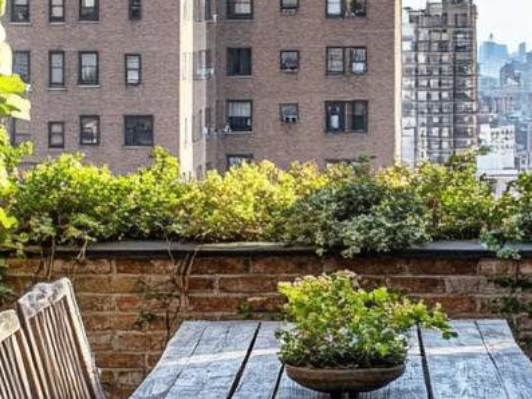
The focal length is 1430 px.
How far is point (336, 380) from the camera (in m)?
3.248
